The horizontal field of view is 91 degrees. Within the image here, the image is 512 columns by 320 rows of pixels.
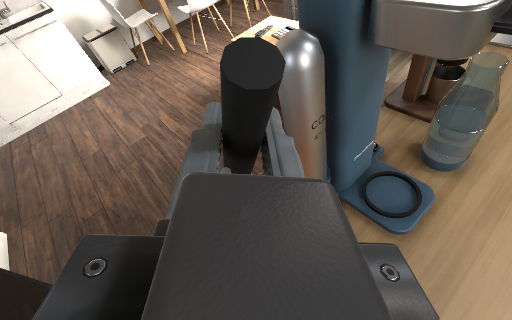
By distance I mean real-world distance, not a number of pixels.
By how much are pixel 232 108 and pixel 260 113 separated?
1.1 cm

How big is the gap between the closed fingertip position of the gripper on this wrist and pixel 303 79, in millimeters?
148

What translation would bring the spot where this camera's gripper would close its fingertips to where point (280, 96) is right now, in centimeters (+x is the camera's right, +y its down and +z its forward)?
(4.0, -5.2, 15.8)

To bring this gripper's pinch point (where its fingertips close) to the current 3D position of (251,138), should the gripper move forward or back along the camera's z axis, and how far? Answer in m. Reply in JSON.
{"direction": "back", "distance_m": 0.049}

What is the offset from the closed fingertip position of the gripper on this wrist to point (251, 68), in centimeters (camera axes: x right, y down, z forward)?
(0.8, -0.1, -8.3)

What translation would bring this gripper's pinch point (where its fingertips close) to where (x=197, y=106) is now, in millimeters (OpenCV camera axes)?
(-560, -492, 2300)

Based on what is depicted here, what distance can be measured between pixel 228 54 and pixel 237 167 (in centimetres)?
8.2

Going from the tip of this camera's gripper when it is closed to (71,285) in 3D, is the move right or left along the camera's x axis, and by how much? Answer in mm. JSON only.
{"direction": "left", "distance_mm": 28}

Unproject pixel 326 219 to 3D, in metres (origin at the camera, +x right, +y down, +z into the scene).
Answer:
(0.012, 0.010, 0.044)

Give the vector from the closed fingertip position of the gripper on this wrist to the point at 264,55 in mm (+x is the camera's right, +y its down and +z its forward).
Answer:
(12, -7, -81)

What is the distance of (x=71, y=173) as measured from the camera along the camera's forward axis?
87.95 inches

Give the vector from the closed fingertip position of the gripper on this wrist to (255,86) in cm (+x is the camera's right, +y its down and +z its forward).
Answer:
(0.9, 0.5, -8.5)

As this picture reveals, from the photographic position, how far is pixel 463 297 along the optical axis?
37.4 centimetres

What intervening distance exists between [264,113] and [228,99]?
0.016m

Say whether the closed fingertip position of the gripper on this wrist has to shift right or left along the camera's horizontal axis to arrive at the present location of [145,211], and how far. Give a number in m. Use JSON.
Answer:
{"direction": "left", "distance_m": 0.764}

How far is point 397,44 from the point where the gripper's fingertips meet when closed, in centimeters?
18.8

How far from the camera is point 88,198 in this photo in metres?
1.984

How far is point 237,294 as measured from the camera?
0.032 m

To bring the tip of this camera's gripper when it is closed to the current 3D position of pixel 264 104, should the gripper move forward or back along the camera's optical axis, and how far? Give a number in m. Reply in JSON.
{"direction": "back", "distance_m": 0.076}

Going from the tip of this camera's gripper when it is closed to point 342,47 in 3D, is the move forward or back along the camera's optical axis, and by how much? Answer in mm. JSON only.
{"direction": "forward", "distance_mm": 125}
